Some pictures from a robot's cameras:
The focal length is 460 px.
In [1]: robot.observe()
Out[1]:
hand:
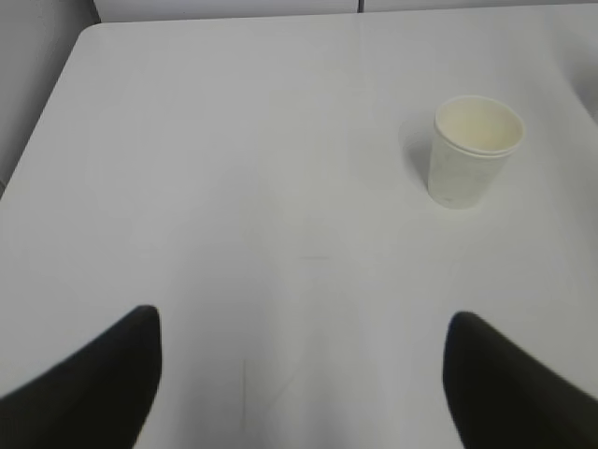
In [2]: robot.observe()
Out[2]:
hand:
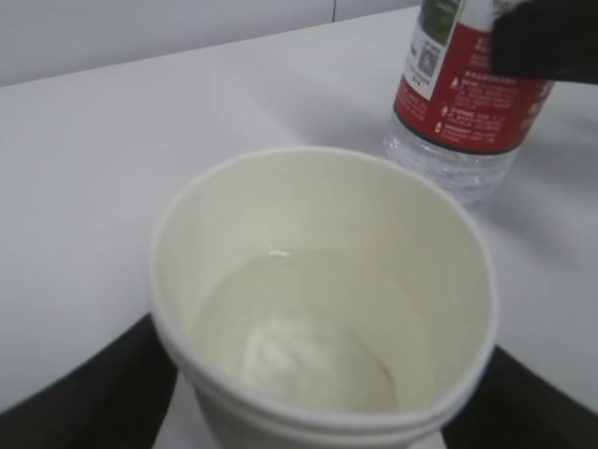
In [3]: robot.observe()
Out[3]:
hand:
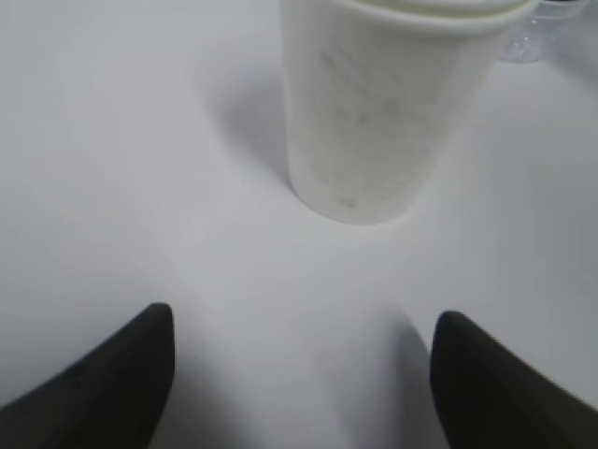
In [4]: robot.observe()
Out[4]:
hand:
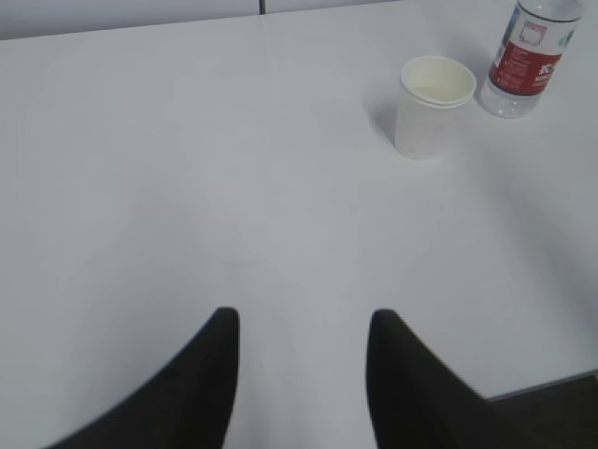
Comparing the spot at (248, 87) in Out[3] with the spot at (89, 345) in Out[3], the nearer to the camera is the spot at (89, 345) in Out[3].
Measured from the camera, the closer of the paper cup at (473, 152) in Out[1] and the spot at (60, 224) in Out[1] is the paper cup at (473, 152) in Out[1].
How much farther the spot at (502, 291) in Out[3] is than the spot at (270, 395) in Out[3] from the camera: 1 inch.
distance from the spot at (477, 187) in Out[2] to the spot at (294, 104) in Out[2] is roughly 6 inches
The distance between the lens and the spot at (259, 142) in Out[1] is 20 inches.
